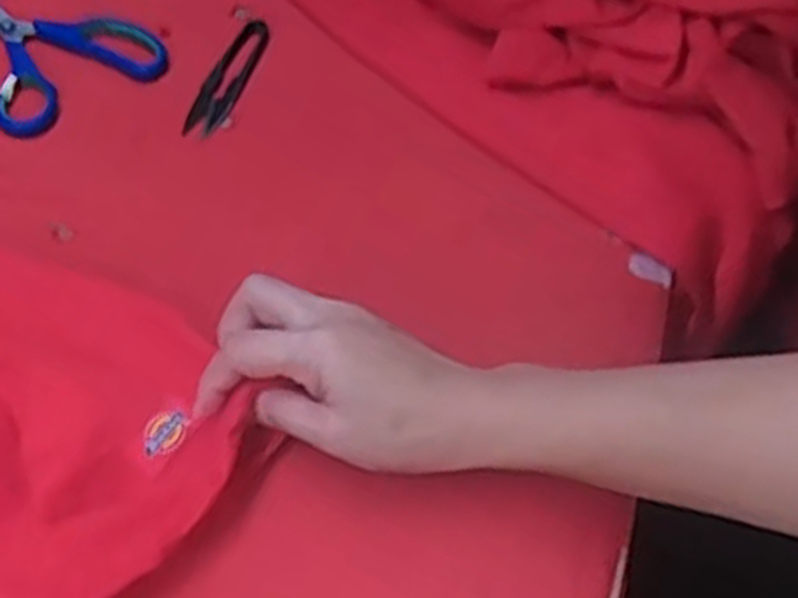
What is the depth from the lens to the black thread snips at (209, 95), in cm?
63.6
